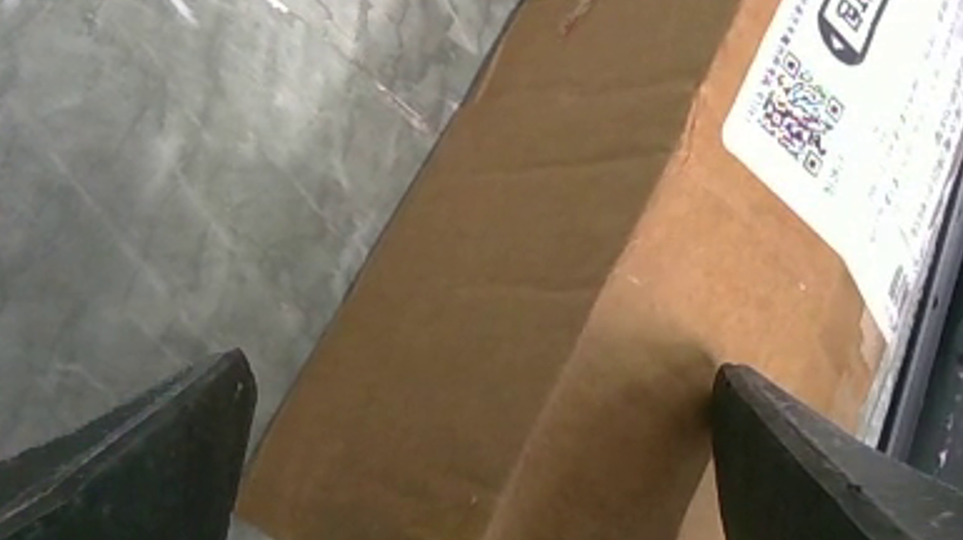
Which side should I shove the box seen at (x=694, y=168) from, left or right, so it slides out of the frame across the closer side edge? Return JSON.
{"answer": "left"}

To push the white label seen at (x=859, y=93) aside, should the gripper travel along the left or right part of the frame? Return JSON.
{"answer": "right"}

